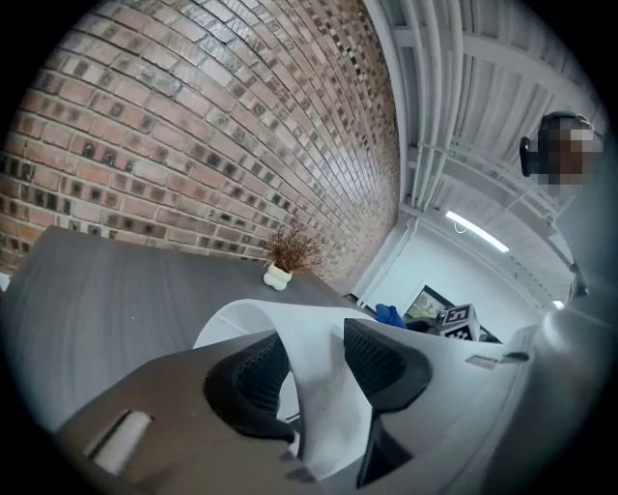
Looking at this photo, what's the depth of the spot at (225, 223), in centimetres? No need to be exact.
56 cm
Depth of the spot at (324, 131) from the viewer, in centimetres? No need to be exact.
64 cm
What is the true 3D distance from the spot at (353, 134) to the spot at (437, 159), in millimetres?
1379 mm
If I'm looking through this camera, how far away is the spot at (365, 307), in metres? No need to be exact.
3.17 m
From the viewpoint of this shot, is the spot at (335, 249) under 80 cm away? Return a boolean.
false
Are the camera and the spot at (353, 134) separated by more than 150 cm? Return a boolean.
false
